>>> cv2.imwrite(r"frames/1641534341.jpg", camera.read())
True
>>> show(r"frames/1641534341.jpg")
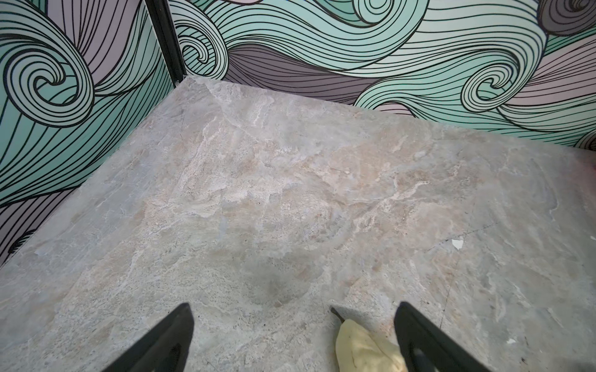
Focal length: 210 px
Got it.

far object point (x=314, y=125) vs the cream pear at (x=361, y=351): point (x=314, y=125)
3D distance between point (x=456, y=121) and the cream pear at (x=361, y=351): 0.564 meters
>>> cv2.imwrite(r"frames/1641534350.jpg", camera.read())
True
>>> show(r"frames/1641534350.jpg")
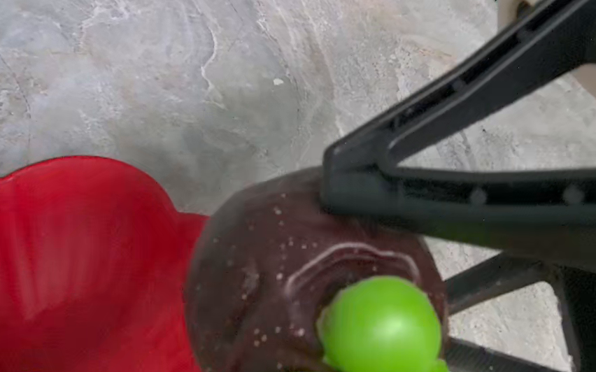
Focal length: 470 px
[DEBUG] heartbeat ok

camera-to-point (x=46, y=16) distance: 0.410 meters
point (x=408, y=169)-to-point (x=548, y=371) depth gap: 0.030 meters
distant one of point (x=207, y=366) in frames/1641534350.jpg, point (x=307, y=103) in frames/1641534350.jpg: point (x=307, y=103) in frames/1641534350.jpg
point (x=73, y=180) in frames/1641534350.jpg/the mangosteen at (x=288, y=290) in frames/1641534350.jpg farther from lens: point (x=73, y=180) in frames/1641534350.jpg
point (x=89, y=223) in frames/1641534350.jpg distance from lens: 0.279 meters
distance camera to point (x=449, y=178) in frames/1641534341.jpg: 0.390 meters
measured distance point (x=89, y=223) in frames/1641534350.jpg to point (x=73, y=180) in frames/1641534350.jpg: 0.023 meters
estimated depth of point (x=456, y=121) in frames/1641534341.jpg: 0.520 meters
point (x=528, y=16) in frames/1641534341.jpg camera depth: 0.373 meters
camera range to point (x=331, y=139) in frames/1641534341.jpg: 0.420 meters
